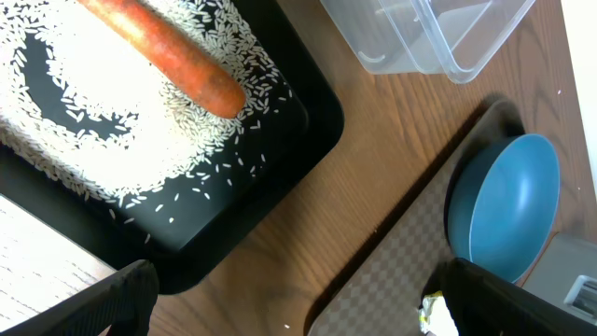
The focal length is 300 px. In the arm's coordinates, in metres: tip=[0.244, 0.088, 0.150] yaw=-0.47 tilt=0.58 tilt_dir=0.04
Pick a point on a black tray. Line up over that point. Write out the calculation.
Black tray: at (185, 248)
Going straight down, the gripper lands at: (197, 179)
Gap right in the image ≈ -0.013 m
Gap up in the image ≈ -0.052 m
Image right, in the arm's axes = (cos(yaw), sin(yaw)) = (cos(-0.47), sin(-0.47)) = (0.892, -0.453)
Image up, in the arm's axes = (-sin(yaw), cos(yaw)) = (0.453, 0.892)
Move = gap right × image right + gap up × image up = -0.013 × (0.892, -0.453) + (-0.052) × (0.453, 0.892) = (-0.035, -0.040) m
Target = tip + move = (0.244, 0.088) + (-0.035, -0.040) = (0.209, 0.048) m
Distance to move = √((-0.035)² + (-0.040)²) = 0.053 m
Lined up already (within 0.02 m)? 0.053 ≥ 0.02, so no
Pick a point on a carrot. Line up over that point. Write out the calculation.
Carrot: at (160, 42)
Going straight down, the gripper lands at: (197, 179)
Gap right in the image ≈ -0.022 m
Gap up in the image ≈ 0.091 m
Image right, in the arm's axes = (cos(yaw), sin(yaw)) = (cos(-0.47), sin(-0.47)) = (0.892, -0.453)
Image up, in the arm's axes = (-sin(yaw), cos(yaw)) = (0.453, 0.892)
Move = gap right × image right + gap up × image up = -0.022 × (0.892, -0.453) + 0.091 × (0.453, 0.892) = (0.022, 0.091) m
Target = tip + move = (0.244, 0.088) + (0.022, 0.091) = (0.266, 0.179) m
Distance to move = √(0.022² + 0.091²) = 0.094 m
Lined up already (within 0.02 m)? 0.094 ≥ 0.02, so no
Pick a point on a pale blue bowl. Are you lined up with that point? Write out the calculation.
Pale blue bowl: at (502, 209)
Going straight down, the gripper lands at: (197, 179)
Gap right in the image ≈ 0.412 m
Gap up in the image ≈ -0.085 m
Image right, in the arm's axes = (cos(yaw), sin(yaw)) = (cos(-0.47), sin(-0.47)) = (0.892, -0.453)
Image up, in the arm's axes = (-sin(yaw), cos(yaw)) = (0.453, 0.892)
Move = gap right × image right + gap up × image up = 0.412 × (0.892, -0.453) + (-0.085) × (0.453, 0.892) = (0.329, -0.262) m
Target = tip + move = (0.244, 0.088) + (0.329, -0.262) = (0.573, -0.174) m
Distance to move = √(0.329² + (-0.262)²) = 0.421 m
Lined up (within 0.02 m)? 0.421 ≥ 0.02, so no
